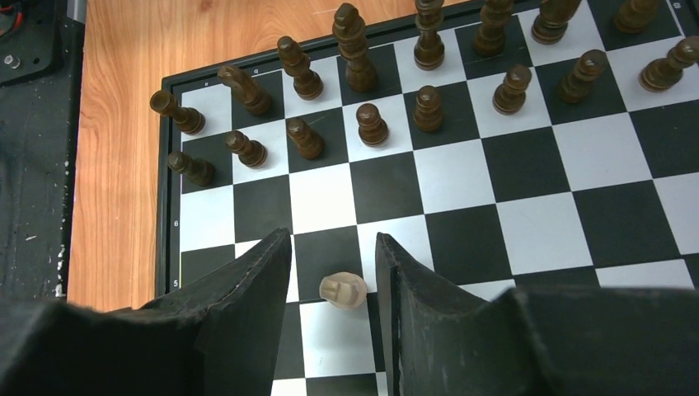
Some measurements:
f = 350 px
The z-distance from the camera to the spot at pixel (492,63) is 19.5 centimeters.
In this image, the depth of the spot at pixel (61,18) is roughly 30.8 centimeters.
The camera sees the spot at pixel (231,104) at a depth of 22.6 centimeters.
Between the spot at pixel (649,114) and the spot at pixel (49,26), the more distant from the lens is the spot at pixel (49,26).
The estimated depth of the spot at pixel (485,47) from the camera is 19.2 centimeters.
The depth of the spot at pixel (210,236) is 20.6 centimeters.
